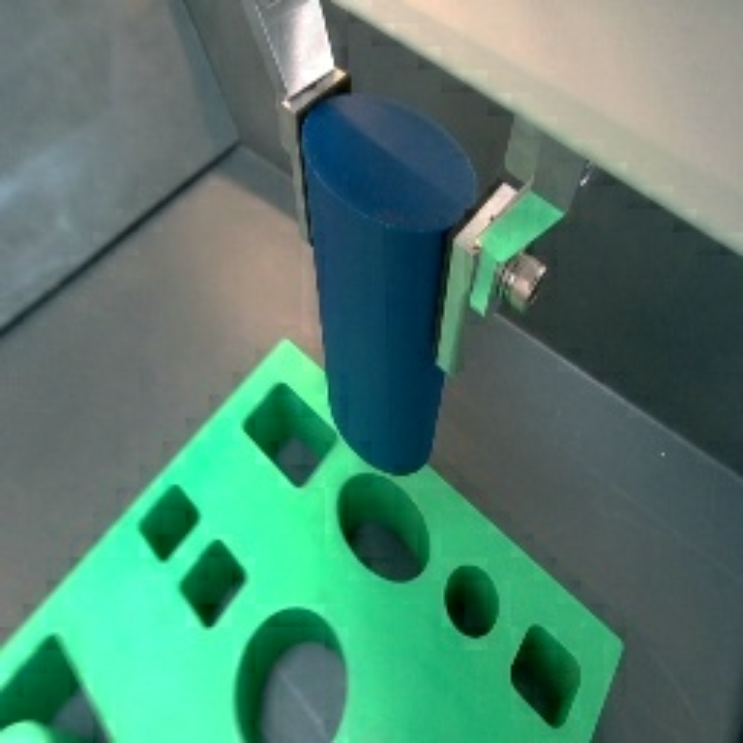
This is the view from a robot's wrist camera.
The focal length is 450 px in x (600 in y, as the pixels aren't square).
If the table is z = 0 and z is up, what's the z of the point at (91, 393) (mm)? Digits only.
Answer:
0
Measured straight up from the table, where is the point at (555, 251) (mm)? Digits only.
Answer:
64
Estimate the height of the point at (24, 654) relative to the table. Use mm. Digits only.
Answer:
50
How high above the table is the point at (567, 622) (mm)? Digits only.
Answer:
49
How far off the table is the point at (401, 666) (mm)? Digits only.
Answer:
50
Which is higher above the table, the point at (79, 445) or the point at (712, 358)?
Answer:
point at (712, 358)
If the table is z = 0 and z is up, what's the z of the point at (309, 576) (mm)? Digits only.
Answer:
50
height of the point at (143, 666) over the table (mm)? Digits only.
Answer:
50
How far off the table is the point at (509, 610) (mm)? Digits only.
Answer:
49
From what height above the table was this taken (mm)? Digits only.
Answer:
278
